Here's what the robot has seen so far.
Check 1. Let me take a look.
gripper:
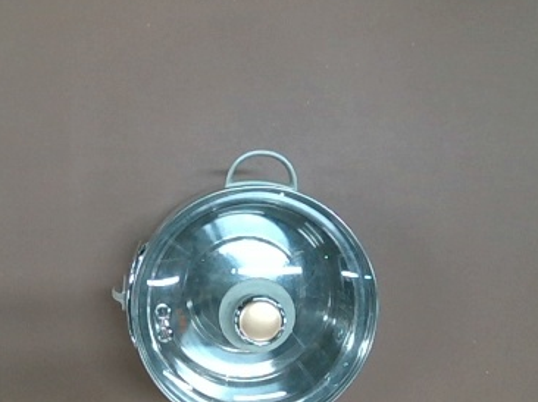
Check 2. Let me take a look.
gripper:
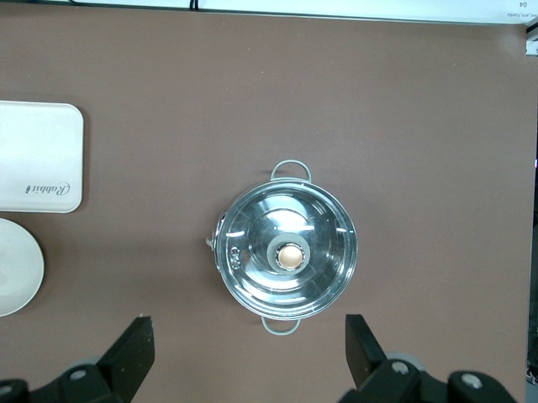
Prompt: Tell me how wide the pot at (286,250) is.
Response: ~24.3cm

